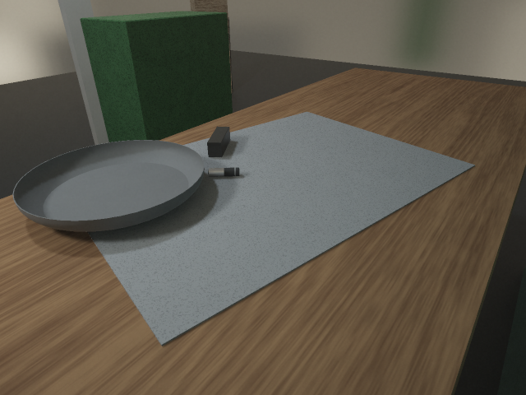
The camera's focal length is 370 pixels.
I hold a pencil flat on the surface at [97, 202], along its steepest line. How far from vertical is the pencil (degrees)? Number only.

90

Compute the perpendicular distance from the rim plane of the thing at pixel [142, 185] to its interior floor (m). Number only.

0.032

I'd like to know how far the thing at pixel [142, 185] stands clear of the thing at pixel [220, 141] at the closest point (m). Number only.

0.047

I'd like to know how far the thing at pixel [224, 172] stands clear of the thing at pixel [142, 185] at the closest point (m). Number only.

0.014

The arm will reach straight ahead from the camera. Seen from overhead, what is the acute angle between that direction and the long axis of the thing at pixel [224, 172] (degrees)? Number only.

88

